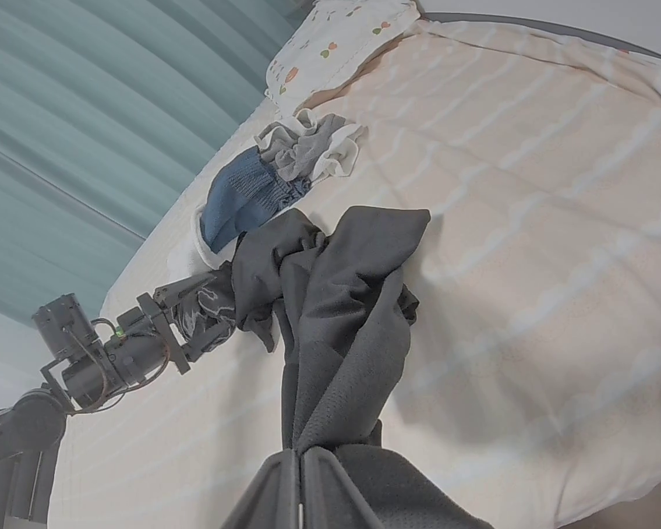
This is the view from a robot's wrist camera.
Point (101, 206) or point (231, 500), farther from camera? Use a full sentence.

Measured from the camera, the farther of point (101, 206) and point (231, 500) is point (101, 206).

Let me know the depth of point (199, 302). Use a full sentence.

Looking through the camera, point (199, 302) is about 47.4 cm away.

Looking at this photo, what's the depth of point (493, 338)? Use a full sentence.

By my estimate, point (493, 338) is 21.7 cm from the camera.

Checking: how far is point (231, 500) from point (534, 99)? Use a full sentence.

The segment joining point (231, 500) and point (534, 99) has a length of 59.2 cm.

is point (534, 99) more distant from the lens than point (329, 367)
Return a boolean.

true

From this vantage point, how far off is point (120, 157)? Use a full sentence.

Measured from the camera, point (120, 157) is 145.1 cm away.

